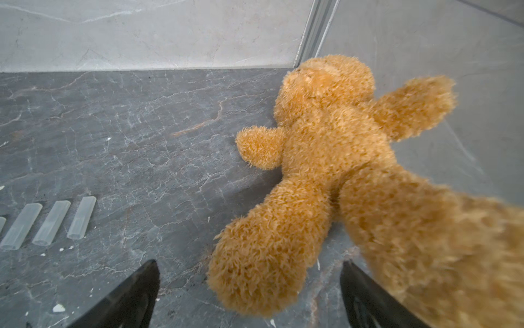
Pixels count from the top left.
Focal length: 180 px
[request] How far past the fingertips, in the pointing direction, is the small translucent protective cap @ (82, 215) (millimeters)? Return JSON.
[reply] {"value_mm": 77}
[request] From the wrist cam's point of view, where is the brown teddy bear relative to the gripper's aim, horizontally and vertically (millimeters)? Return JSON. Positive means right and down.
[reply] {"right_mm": 85, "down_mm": -21}
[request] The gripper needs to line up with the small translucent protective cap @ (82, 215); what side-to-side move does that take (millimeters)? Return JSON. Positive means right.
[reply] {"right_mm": -169}
